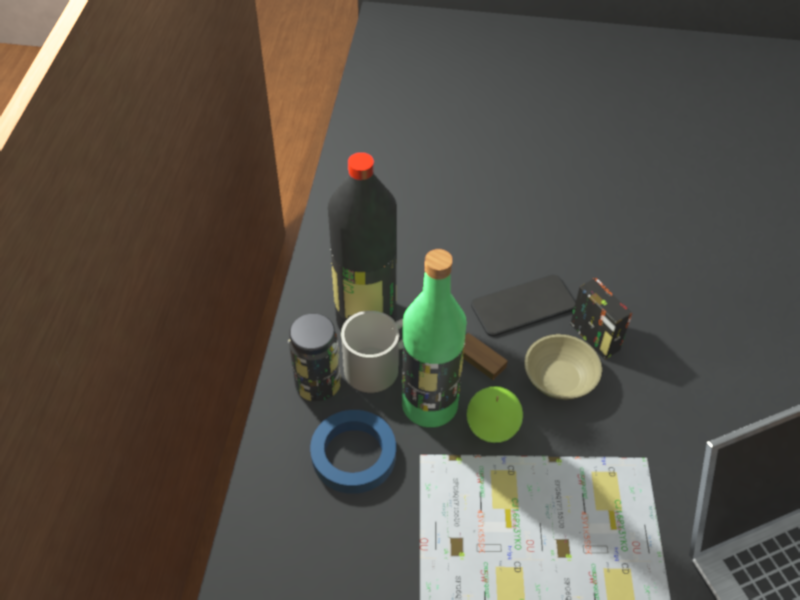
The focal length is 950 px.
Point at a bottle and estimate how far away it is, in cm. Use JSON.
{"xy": [433, 347], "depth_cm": 112.9}
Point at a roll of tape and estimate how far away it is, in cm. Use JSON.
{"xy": [358, 478], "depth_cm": 120.0}
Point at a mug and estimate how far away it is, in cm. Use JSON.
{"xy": [371, 340], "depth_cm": 133.5}
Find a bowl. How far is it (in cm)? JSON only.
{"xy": [563, 366], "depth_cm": 133.2}
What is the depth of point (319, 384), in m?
1.260
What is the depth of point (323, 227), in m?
1.496
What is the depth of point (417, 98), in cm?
168.8
